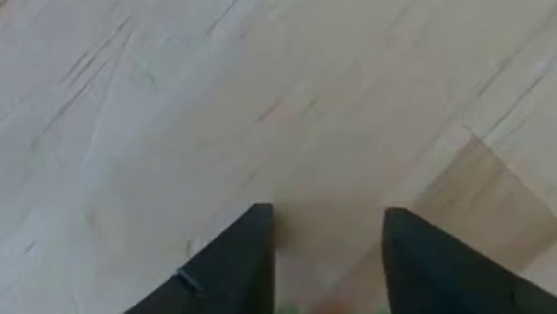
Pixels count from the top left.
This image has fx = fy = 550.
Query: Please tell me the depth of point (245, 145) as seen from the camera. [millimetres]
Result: The depth is 106mm.
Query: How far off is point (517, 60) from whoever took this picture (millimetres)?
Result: It's roughly 110mm from the lens.
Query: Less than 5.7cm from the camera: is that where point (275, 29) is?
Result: No.
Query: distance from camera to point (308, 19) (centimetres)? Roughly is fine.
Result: I'd say 10cm.
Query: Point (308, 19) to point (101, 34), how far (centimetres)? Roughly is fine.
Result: Looks like 4cm.
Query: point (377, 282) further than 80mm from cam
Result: Yes.
